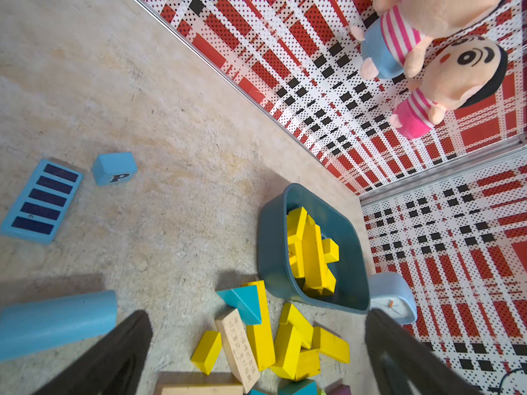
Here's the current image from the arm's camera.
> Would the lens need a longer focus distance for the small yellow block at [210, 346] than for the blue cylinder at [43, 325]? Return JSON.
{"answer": "yes"}
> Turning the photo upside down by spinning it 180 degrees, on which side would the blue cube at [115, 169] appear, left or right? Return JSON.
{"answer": "right"}
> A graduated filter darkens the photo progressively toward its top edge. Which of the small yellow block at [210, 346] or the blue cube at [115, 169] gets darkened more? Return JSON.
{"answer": "the blue cube"}
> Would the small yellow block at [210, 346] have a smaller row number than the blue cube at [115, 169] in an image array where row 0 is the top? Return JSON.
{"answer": "no"}
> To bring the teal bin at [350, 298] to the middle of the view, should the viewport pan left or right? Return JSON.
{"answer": "right"}
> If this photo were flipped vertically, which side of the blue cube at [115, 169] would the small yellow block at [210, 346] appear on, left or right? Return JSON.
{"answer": "right"}
